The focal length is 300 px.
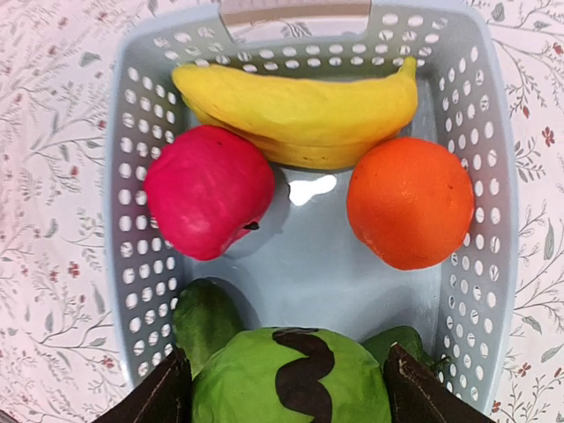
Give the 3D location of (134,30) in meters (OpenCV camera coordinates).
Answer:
(-0.088, -0.106, 0.140)

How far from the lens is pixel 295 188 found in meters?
0.21

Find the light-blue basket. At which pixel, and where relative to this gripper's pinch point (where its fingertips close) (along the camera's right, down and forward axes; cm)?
(128, 167), offset (-8.9, -7.6, 6.0)

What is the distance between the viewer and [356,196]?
15.8 centimetres

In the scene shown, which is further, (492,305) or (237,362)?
(492,305)

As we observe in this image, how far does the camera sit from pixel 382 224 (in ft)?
0.48

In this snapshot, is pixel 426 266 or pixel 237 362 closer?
pixel 237 362

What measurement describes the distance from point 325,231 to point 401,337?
0.09m

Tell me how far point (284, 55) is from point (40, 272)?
316 millimetres

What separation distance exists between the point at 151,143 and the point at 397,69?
169mm

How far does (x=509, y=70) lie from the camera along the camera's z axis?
0.19 m

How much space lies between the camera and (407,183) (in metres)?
0.14

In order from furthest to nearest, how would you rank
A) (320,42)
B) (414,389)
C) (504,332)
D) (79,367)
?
(79,367), (320,42), (504,332), (414,389)

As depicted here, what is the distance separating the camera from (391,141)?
15.0 centimetres

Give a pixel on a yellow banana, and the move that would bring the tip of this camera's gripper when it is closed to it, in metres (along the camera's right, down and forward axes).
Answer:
[295, 110], offset (0.005, -0.101, 0.048)

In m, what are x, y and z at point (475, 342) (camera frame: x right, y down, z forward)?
(0.112, 0.077, 0.139)

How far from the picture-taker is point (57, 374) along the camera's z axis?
0.24m

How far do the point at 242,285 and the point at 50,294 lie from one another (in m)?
0.22

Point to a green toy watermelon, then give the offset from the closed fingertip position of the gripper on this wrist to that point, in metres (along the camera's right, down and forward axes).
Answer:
[291, 377], offset (0.001, -0.007, -0.021)

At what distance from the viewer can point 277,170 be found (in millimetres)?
212
